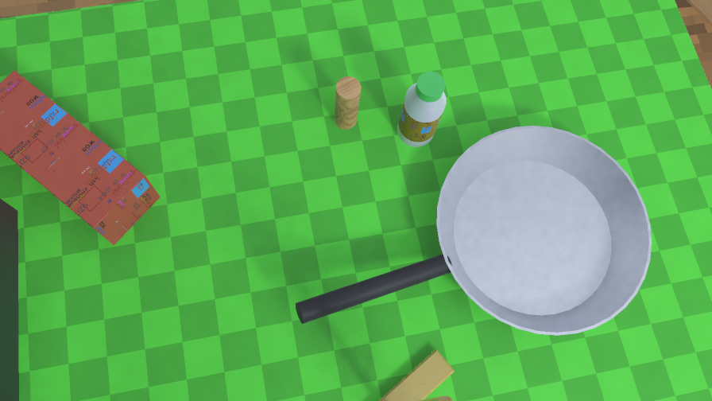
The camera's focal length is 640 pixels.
Camera-to-box at x=71, y=161 range? Don't use digits. twenty-seven inches
The pan at x=528, y=235 — depth? Don't use digits. twenty-nine inches
How much distance separates the camera from the cylinder at x=346, y=102? Don't use digits. twenty-eight inches
distance from camera to the point at x=485, y=72? Don't use digits. thirty-two inches
